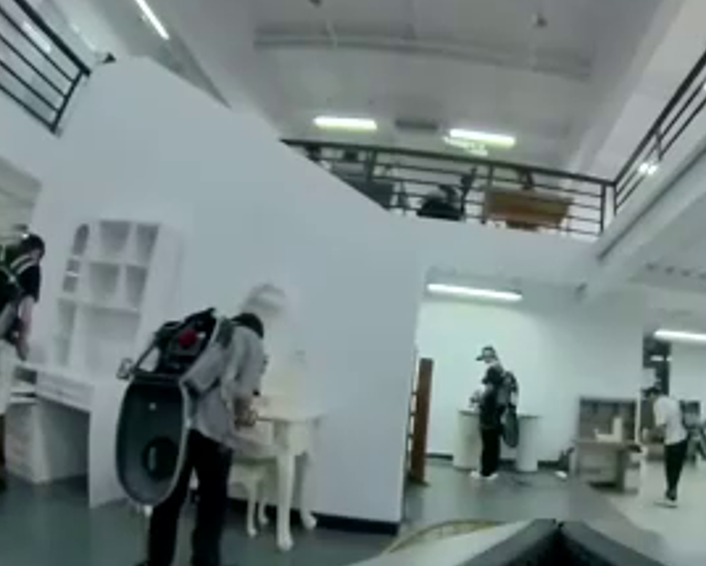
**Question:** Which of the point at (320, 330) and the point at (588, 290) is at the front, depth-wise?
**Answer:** The point at (320, 330) is the nearer one.

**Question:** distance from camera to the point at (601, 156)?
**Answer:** Looks like 18.8 ft.

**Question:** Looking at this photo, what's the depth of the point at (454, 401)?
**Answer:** I'd estimate 16.0 ft.

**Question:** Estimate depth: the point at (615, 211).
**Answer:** Somewhere near 13.6 ft.

